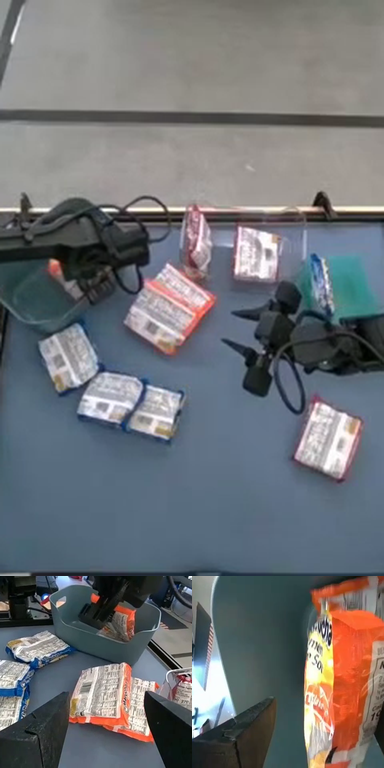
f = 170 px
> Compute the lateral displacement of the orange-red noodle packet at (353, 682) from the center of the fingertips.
Right by 0.9 centimetres
